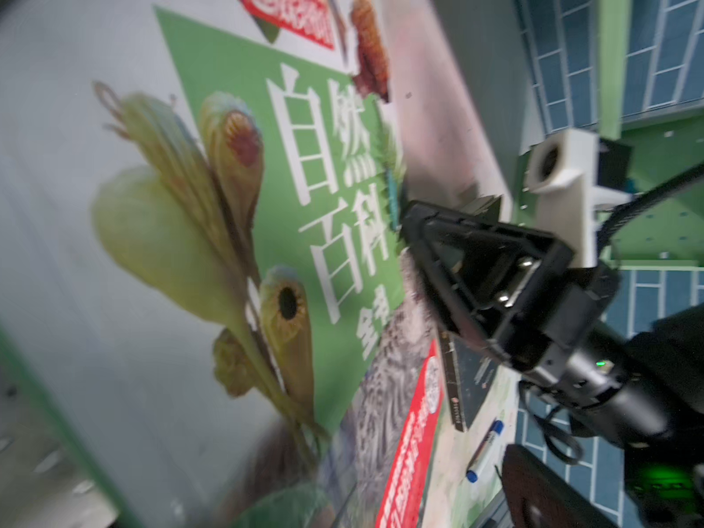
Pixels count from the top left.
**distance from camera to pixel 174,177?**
107 mm

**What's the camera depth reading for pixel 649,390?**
144 mm

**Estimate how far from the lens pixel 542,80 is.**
600 mm

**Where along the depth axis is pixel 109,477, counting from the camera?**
93 mm

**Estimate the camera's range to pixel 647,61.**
534 mm

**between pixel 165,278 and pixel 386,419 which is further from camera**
pixel 386,419

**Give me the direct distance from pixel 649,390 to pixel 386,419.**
155 mm

